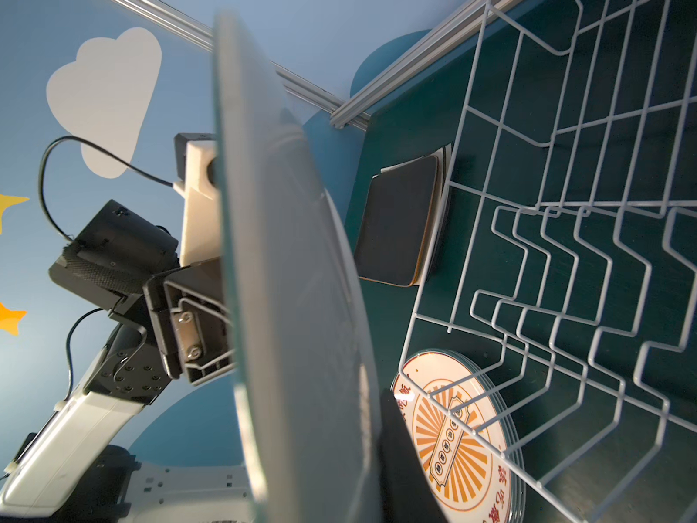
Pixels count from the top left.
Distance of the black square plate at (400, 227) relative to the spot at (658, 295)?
In the real scene, the spot at (658, 295) and the black square plate at (400, 227) are separated by 32.3 cm, point to point.
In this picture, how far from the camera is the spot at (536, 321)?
The spot at (536, 321) lies at roughly 31.1 cm from the camera.
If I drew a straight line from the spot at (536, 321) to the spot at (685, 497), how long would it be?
A straight line from the spot at (536, 321) to the spot at (685, 497) would be 14.3 cm long.
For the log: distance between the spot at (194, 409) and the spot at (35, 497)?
The estimated distance from the spot at (35, 497) to the spot at (194, 409) is 42.7 cm.
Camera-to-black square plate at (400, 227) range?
The black square plate at (400, 227) is at a depth of 50.0 cm.
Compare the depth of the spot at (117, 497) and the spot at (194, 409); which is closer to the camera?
In this photo, of the spot at (117, 497) and the spot at (194, 409), the one closer to the camera is the spot at (117, 497).
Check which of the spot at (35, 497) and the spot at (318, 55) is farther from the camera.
Of the spot at (35, 497) and the spot at (318, 55), the camera is farther from the spot at (318, 55).
